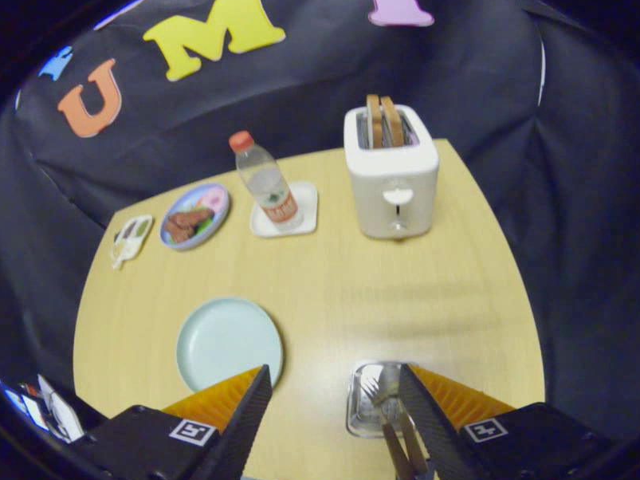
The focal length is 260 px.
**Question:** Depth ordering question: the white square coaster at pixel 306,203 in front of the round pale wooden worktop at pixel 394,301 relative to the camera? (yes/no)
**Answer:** No

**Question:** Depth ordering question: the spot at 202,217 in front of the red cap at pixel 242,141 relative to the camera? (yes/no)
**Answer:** No

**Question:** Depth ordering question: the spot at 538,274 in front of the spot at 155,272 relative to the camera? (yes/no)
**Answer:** No

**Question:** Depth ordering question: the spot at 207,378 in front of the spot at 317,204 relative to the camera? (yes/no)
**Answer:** Yes

